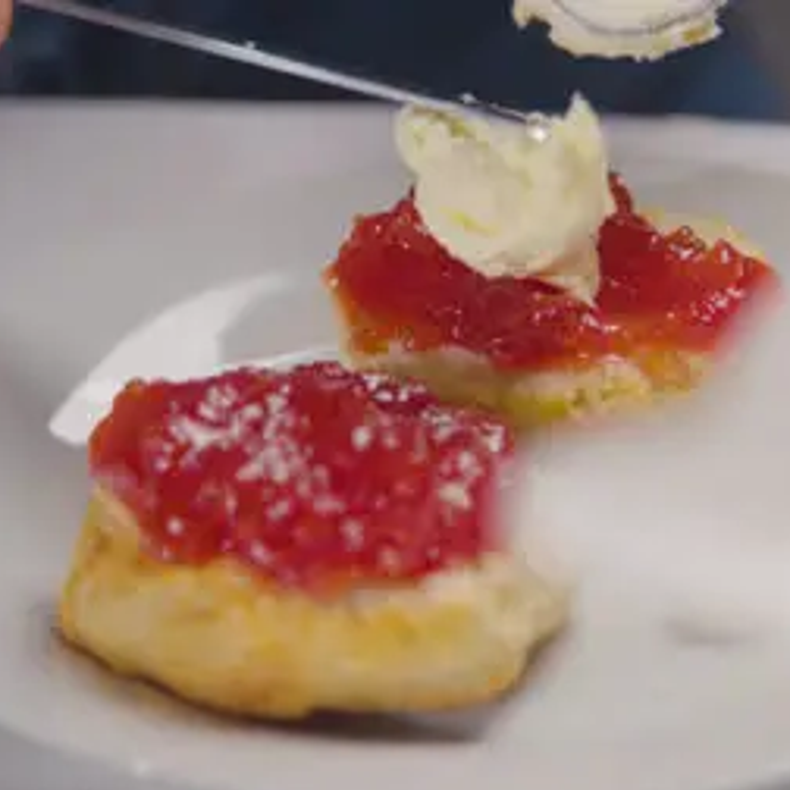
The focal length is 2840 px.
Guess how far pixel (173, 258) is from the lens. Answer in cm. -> 46.2 cm
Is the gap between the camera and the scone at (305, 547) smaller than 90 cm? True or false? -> true
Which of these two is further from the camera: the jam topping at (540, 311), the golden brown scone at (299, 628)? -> the jam topping
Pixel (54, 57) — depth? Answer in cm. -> 55.5 cm
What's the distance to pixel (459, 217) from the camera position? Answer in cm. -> 42.6 cm
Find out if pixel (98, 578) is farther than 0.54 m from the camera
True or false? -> false
